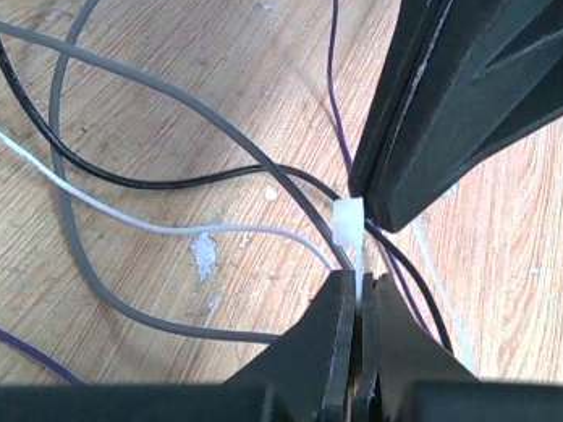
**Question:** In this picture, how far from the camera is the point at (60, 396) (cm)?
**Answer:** 3.6 centimeters

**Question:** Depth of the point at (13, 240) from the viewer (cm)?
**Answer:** 17.7 centimeters

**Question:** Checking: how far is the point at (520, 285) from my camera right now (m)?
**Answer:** 0.254 meters

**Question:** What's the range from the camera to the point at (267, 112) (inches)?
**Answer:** 9.5 inches

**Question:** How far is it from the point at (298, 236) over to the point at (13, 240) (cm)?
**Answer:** 8.6 centimeters

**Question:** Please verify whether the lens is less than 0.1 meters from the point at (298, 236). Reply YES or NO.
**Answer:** NO

